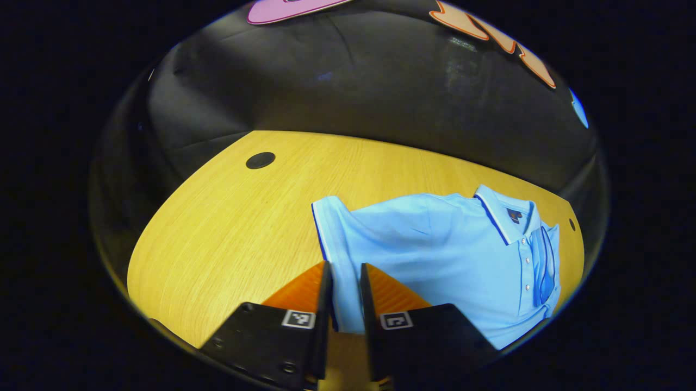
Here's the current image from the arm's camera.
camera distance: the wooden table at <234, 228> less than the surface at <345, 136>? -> yes
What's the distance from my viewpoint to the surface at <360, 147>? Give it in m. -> about 0.271 m
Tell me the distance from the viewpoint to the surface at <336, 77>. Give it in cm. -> about 21.3 cm
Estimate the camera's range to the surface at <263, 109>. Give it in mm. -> about 278 mm
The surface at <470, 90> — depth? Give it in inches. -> about 6.8 in
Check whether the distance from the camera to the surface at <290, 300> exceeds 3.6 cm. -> yes
